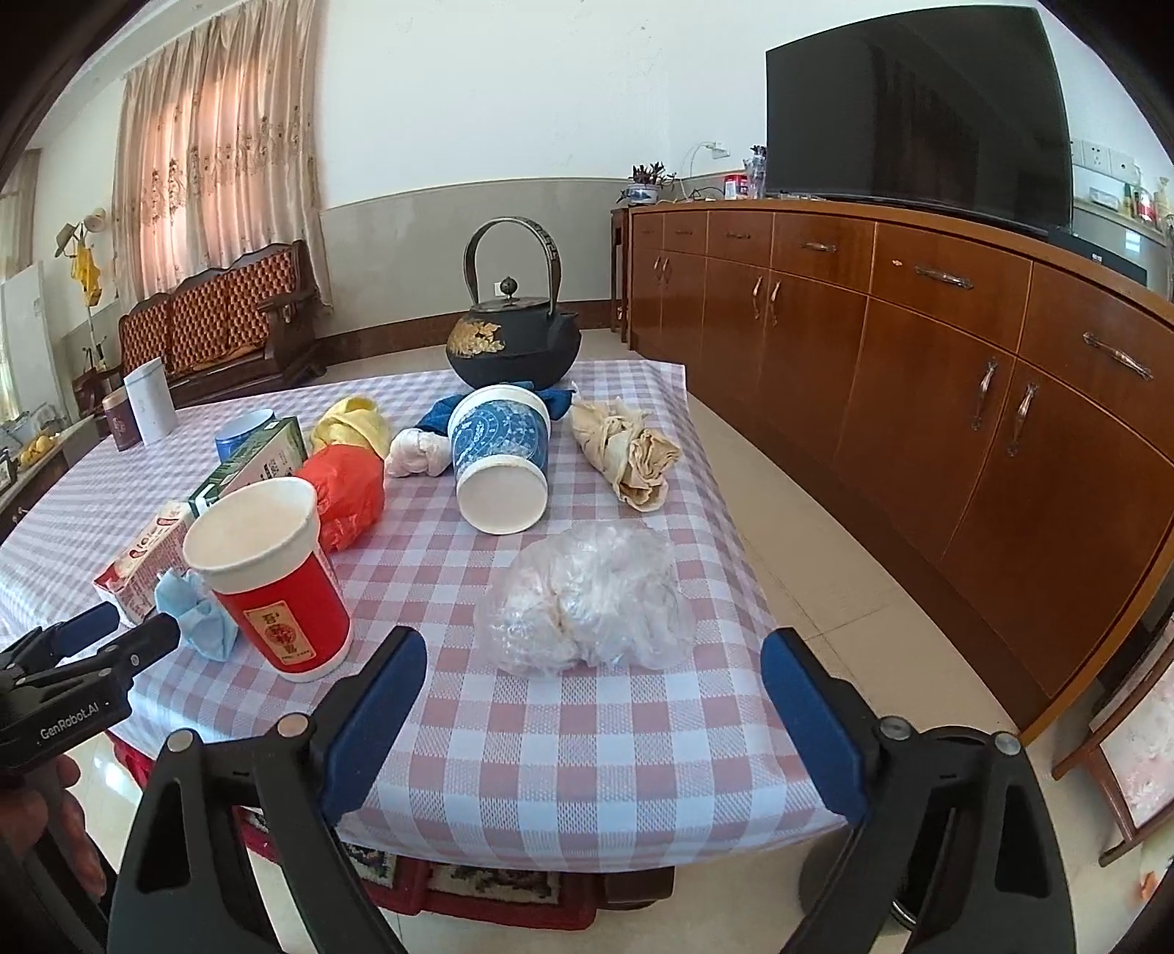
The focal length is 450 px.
For a 33 millimetres opening, is the blue patterned cup near [499, 432] narrow enough? Return a boolean.
False
Camera distance of the blue patterned cup near [499, 432]? In millimetres, please. Number only.
261
Find which of the long wooden sideboard near [968, 389] and the black kettle near [507, 339] lies farther from the camera.
long wooden sideboard
